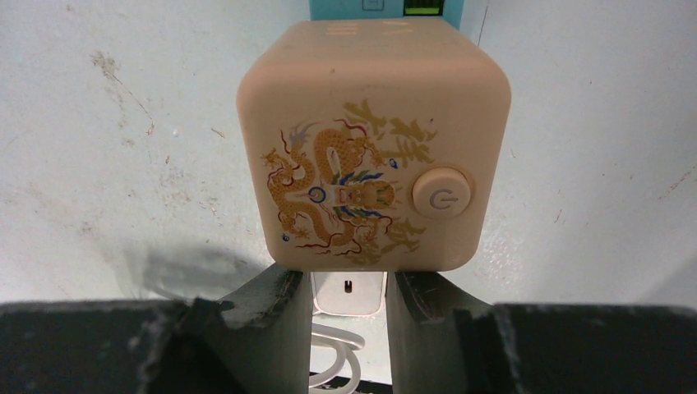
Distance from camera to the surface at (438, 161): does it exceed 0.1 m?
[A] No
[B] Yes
[A]
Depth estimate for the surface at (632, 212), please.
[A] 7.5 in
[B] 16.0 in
[A]
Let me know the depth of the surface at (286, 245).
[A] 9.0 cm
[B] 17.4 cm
[A]
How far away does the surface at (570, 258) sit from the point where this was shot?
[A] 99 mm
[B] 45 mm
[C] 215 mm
[C]
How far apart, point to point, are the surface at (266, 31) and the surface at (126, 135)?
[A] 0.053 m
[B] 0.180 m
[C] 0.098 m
[C]
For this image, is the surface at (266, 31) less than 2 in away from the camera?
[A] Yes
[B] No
[B]
